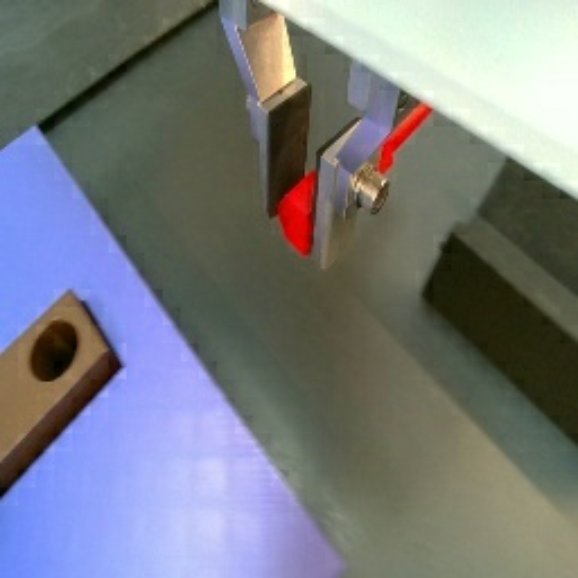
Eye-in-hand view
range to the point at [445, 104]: 7 centimetres
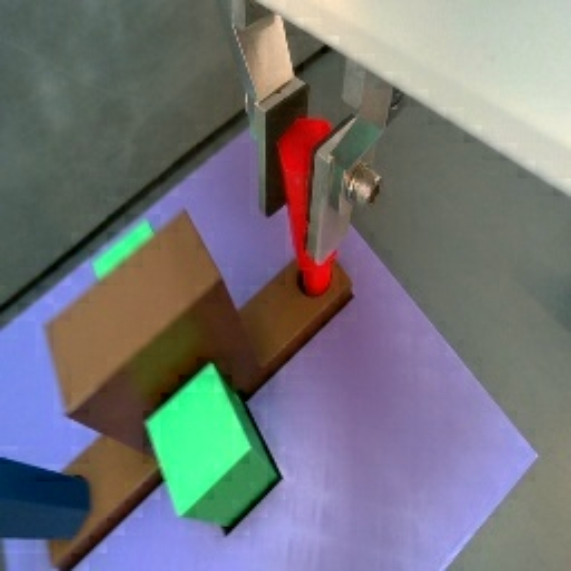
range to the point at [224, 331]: 14 centimetres
